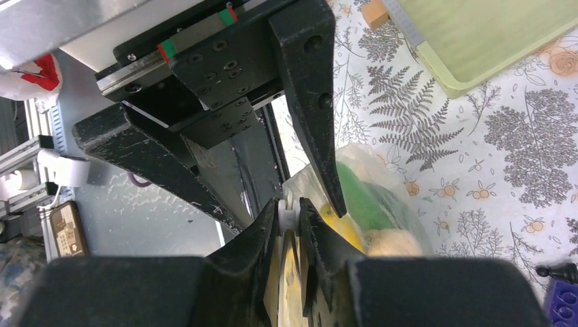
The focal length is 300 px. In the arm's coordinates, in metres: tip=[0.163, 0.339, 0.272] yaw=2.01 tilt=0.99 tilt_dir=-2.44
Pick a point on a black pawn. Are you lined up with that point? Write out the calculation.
Black pawn: at (562, 272)
Spot straight below the gripper: (366, 191)
Gap right in the picture: about 0.202 m
Gap up in the picture: about -0.084 m
Picture right, in the arm's axes = (cos(yaw), sin(yaw)) = (cos(2.01), sin(2.01)) = (-0.425, 0.905)
Picture up, in the arm's axes = (-sin(yaw), cos(yaw)) = (-0.905, -0.425)
Move = gap right * picture right + gap up * picture up = 0.202 * (-0.425, 0.905) + (-0.084) * (-0.905, -0.425) = (-0.010, 0.219) m
Goal = tip + move = (0.163, 0.339) + (-0.010, 0.219) = (0.153, 0.558) m
Distance to move = sqrt((-0.010)^2 + 0.219^2) = 0.219 m
Lined up (within 0.02 m)? 0.219 >= 0.02, so no
